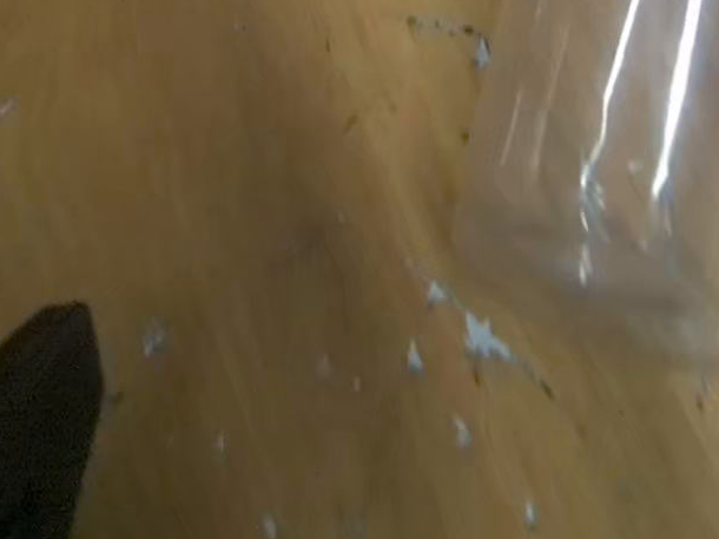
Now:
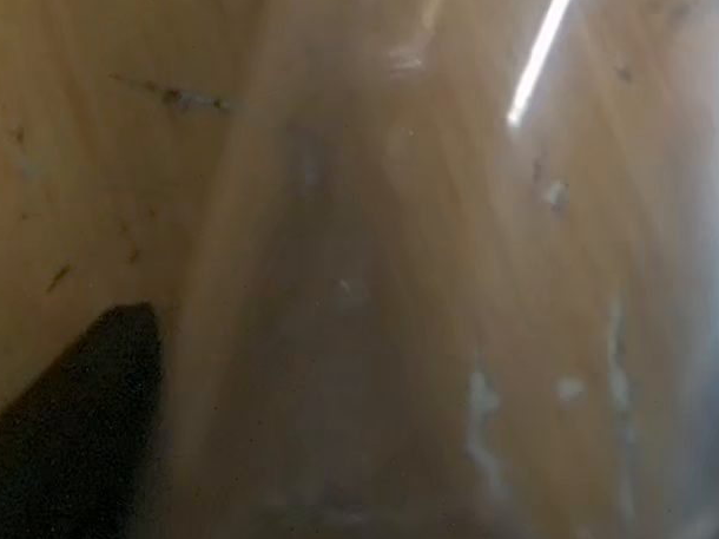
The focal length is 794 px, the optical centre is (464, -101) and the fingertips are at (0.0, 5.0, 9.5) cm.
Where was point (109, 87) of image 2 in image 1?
[376, 18]
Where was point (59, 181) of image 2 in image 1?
[349, 70]
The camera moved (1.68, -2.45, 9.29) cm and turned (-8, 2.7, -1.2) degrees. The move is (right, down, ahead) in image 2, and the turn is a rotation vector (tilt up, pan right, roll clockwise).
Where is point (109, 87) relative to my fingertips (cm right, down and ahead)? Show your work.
In image 1: (376, 18)
Lens distortion: small
With the camera's turn undone = (376, 18) rotated by (8, -2.7, 1.2) degrees = (338, -96)
Disparity in x = 338 - 109 = 229 px
Pixels from centre = 338 - 464 = -126 px
Depth = (focal length * move right - pixels from centre * move ahead) / disparity = (794 * 1.68 - (-126) * 9.29) / 229 = (1333.92 - (-1170.54)) / 229 = 2504.46 / 229 = 10.9 cm
Right of the camera: about -4.9 cm
Down from the camera: about 2.4 cm
From the fingertips = (right, down, depth) - fingertips = (-4.9, 2.4, 10.9) - (0.0, 5.0, 9.5) = (-4.9, -2.6, 1.4) cm
If I closed now, would that point be between the fingertips? no
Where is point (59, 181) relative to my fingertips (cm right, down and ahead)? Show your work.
In image 1: (349, 70)
Lens distortion: small
With the camera's turn undone = (349, 70) rotated by (8, -2.7, 1.2) degrees = (311, -45)
Disparity in x = 311 - 59 = 252 px
Pixels from centre = 311 - 464 = -153 px
Depth = (focal length * move right - pixels from centre * move ahead) / disparity = (794 * 1.68 - (-153) * 9.29) / 252 = (1333.92 - (-1421.37)) / 252 = 2755.29 / 252 = 10.9 cm
Right of the camera: about -5.6 cm
Down from the camera: about 3.6 cm
From the fingertips = (right, down, depth) - fingertips = (-5.6, 3.6, 10.9) - (0.0, 5.0, 9.5) = (-5.6, -1.4, 1.4) cm
If I closed now, would that point be between the fingertips? no
